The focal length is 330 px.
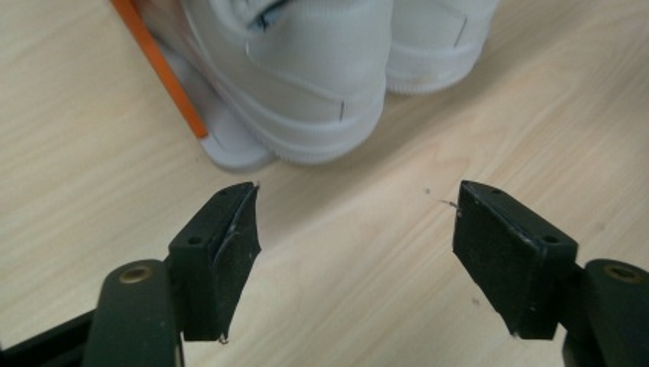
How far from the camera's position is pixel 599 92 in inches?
10.19

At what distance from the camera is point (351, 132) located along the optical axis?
0.186 metres

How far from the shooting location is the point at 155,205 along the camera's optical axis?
0.203 meters

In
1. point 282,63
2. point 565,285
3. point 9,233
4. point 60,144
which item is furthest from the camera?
point 60,144

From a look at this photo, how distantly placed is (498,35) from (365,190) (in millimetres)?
183

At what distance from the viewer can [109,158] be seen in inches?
8.32

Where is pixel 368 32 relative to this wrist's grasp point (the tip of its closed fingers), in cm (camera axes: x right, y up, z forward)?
(1.0, 7.4, 3.2)

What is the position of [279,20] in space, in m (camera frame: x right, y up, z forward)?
(-0.018, 0.066, 0.134)

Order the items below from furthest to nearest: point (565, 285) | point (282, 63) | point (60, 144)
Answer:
1. point (60, 144)
2. point (282, 63)
3. point (565, 285)

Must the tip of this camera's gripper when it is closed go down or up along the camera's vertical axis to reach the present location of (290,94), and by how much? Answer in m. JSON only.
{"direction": "up", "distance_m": 0.051}

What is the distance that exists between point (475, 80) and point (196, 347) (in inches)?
10.27

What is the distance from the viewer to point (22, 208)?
19.5 centimetres

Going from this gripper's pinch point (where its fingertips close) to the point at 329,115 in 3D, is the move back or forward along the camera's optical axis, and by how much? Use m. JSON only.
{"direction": "forward", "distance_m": 0.059}

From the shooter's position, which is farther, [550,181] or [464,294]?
[550,181]

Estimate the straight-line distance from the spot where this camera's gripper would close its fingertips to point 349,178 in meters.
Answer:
0.105

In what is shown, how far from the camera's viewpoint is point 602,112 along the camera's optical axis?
25.2cm

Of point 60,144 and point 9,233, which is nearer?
point 9,233

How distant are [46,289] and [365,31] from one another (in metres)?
0.214

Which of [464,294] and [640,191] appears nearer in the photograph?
[464,294]

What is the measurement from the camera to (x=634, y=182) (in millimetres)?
231

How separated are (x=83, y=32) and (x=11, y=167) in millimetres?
110

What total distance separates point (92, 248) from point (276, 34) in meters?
0.160

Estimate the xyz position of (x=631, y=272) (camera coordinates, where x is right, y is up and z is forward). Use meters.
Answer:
(0.059, -0.017, 0.063)

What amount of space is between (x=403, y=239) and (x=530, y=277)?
0.449 ft

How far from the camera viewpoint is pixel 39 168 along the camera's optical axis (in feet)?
0.672

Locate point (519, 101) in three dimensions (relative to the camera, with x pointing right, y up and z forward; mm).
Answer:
(148, 62, 250)

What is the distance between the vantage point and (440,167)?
0.225 m
